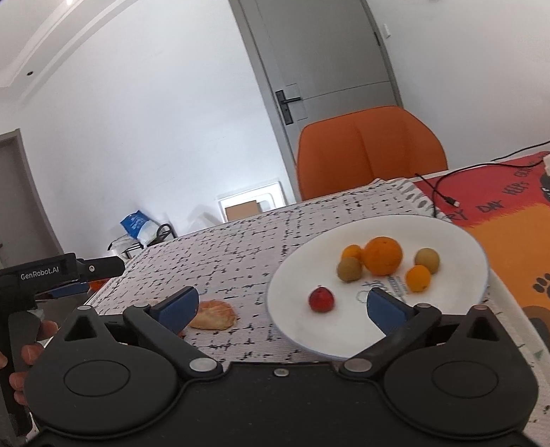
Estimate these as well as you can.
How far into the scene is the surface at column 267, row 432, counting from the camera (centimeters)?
around 3.7 cm
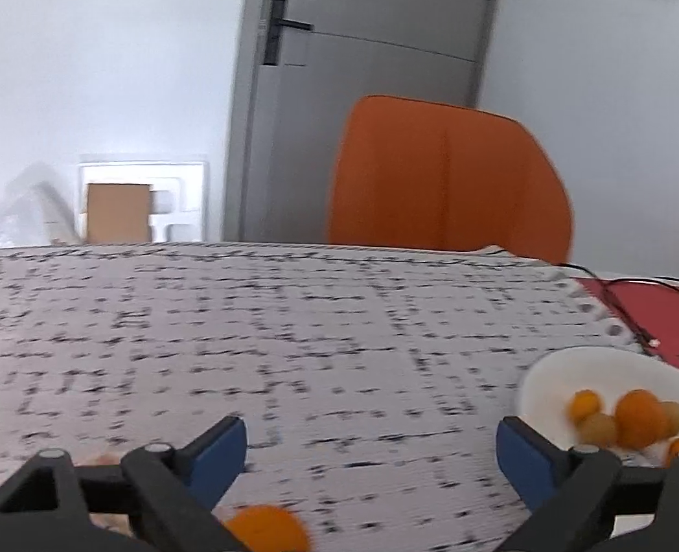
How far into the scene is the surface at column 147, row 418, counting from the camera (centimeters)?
around 25.1 cm
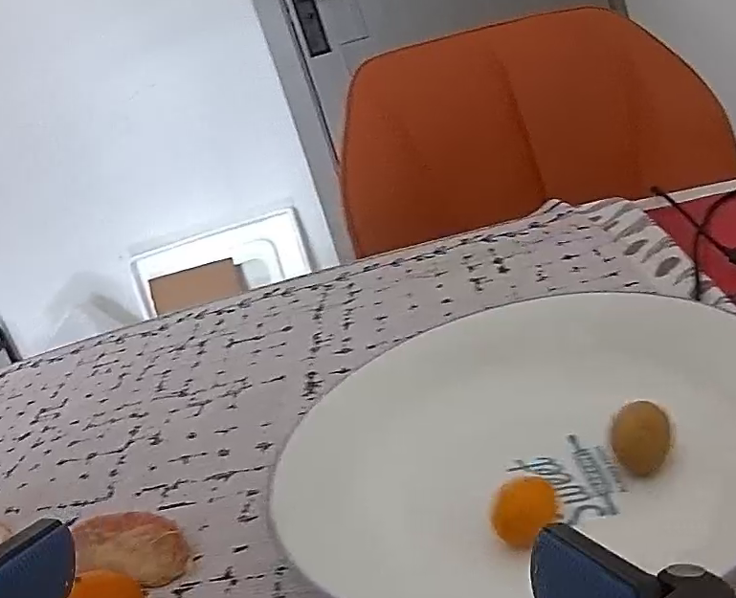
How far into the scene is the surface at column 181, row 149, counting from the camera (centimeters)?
around 175.3 cm
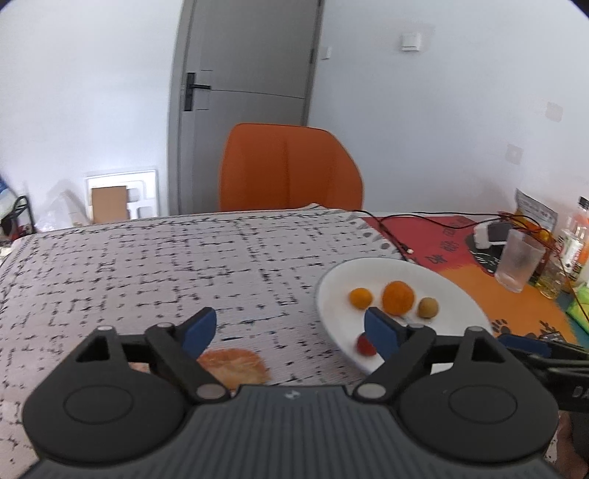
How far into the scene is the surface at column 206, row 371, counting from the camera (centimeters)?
around 6.7 cm
